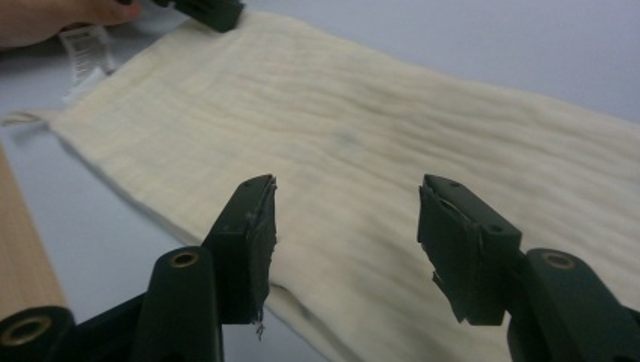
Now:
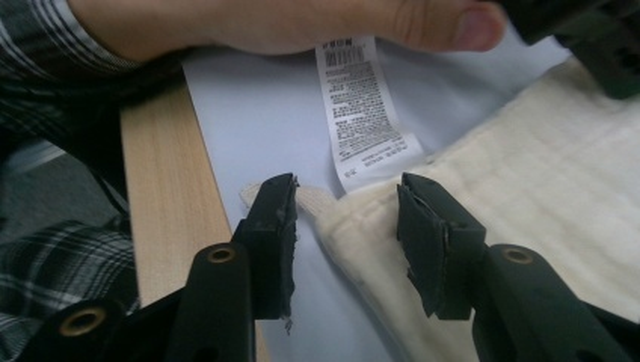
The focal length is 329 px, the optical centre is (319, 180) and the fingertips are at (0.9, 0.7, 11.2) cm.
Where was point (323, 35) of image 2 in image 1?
[45, 25]
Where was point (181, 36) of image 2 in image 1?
out of view
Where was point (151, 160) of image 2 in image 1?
out of view
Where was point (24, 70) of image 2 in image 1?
out of view
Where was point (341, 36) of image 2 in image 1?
[62, 25]
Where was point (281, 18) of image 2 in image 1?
[7, 17]
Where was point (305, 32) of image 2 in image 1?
[32, 25]
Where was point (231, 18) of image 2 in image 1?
out of view
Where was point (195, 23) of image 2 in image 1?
out of view
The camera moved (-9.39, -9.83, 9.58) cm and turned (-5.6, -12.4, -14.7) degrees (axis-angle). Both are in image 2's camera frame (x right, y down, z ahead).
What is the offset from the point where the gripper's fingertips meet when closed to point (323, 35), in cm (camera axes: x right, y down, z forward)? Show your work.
In image 1: (45, 25)
Lens distortion: small
Without the rotation = (45, 25) rotated by (5.6, 12.4, 14.7) degrees = (182, -45)
Parallax in x = 182 − 323 = -141 px
Pixels from centre = 182 − 319 = -137 px
Depth = (focal length × move right − pixels from centre × move ahead) / parallax = (329 × (-9.39) − (-137) × 9.58) / (-141) = (-3089.31 − (-1312.46)) / (-141) = -1776.85 / (-141) = 12.6 cm
Right of the camera = (x − centre x) × depth / focal length = (323 − 319) × 12.6 / 329 = 0.2 cm
Down from the camera = (y − centre y) × depth / focal length = (35 − 180) × 12.6 / 329 = -5.6 cm
From the fingertips = (right, down, depth) − fingertips = (0.2, -5.6, 12.6) − (0.9, 0.7, 11.2) = (-0.7, -6.3, 1.4) cm
Between the fingers? no
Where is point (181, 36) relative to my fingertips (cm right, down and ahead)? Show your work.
In image 1: out of view, so can't triangulate
Depth ≈ 14.9 cm
Right of the camera = (x − centre x) × depth / focal length = (181 − 319) × 14.9 / 329 = -6.2 cm
Down from the camera = (y − centre y) × depth / focal length = (36 − 180) × 14.9 / 329 = -6.5 cm
From the fingertips = (right, down, depth) − fingertips = (-6.2, -6.5, 14.9) − (0.9, 0.7, 11.2) = (-7.1, -7.2, 3.7) cm
Between the fingers? no
